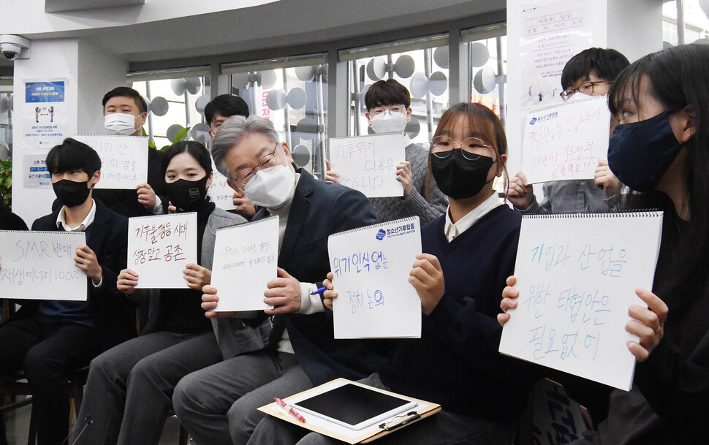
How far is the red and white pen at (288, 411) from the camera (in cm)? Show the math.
Edges: (274, 398), (305, 422)
Physical span parallel to the image plane ≈ 10.8 cm
Span in the image = √((305 - 274)² + (422 - 398)²) = 39 px
Focal length ≈ 570 px
Distance = focal length × physical span / span in the image = 570 × 10.8 / 39 = 157.8 cm
